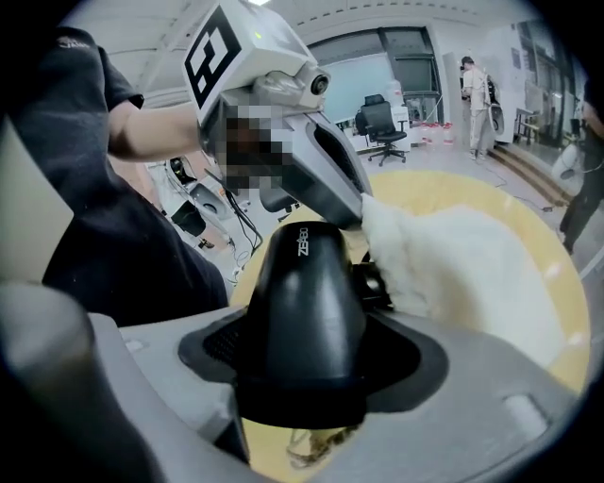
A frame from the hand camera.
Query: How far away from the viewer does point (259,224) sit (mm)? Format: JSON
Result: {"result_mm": 2019}
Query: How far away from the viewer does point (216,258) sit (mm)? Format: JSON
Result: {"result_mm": 1818}
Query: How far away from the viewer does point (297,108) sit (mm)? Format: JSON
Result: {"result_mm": 84}
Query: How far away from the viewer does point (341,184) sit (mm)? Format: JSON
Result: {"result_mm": 94}
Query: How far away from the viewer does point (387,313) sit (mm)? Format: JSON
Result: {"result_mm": 81}
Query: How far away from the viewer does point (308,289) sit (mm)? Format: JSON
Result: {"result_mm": 83}
